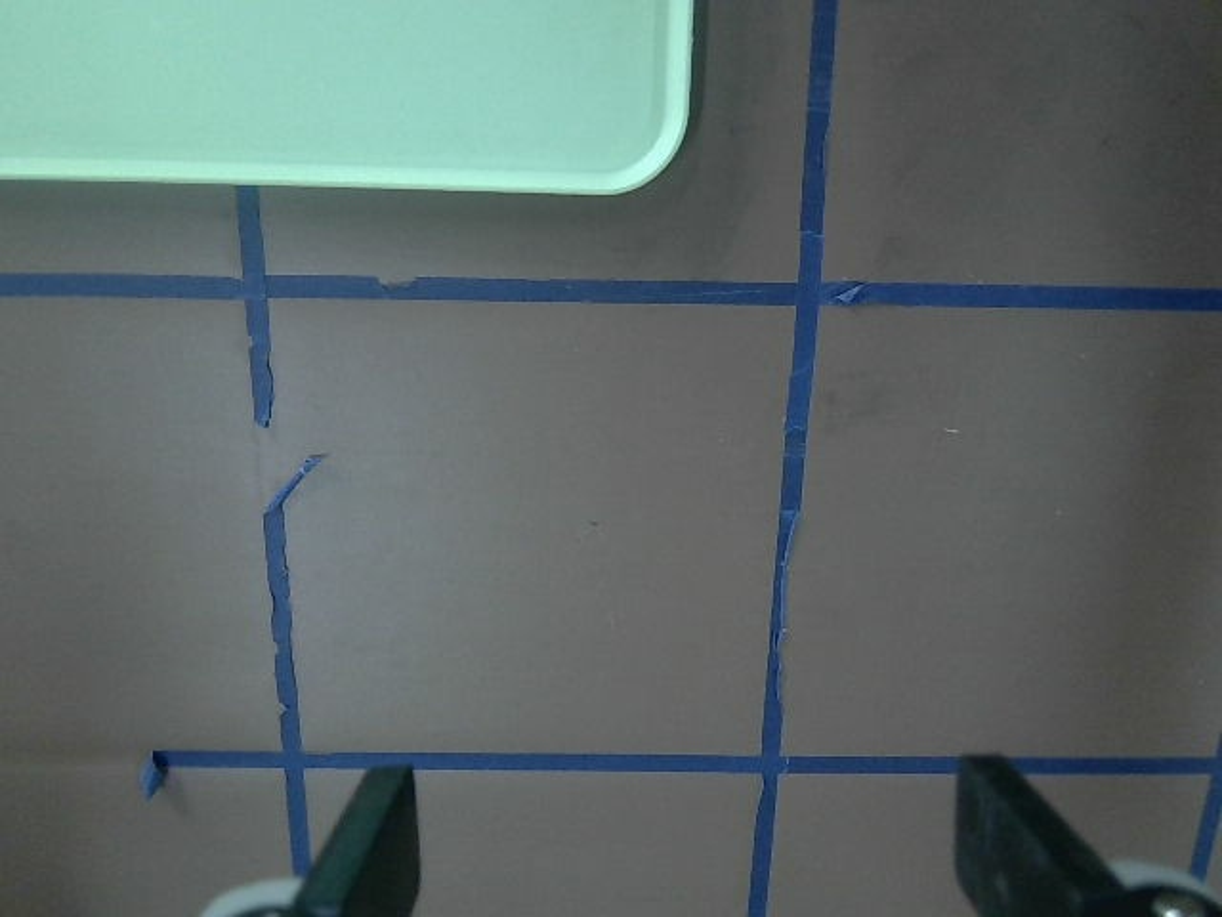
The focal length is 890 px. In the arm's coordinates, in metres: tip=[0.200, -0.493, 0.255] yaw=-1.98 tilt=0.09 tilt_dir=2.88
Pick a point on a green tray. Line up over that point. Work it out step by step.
Green tray: pixel (558, 96)
Where the gripper would land: (636, 475)
Offset right in the picture ≈ -0.029 m
Offset up in the picture ≈ 0.166 m
Picture right, in the arm's axes = (cos(yaw), sin(yaw)) = (cos(-1.98), sin(-1.98)) = (-0.398, -0.917)
Picture up, in the arm's axes = (-sin(yaw), cos(yaw)) = (0.917, -0.398)
Move = offset right · picture right + offset up · picture up = -0.029 · (-0.398, -0.917) + 0.166 · (0.917, -0.398) = (0.164, -0.039) m
Target = tip + move = (0.200, -0.493) + (0.164, -0.039) = (0.364, -0.532) m
Length of the move = √(0.164² + (-0.039)²) = 0.169 m
Lined up to begin with (within 0.02 m)? 0.169 ≥ 0.02, so no
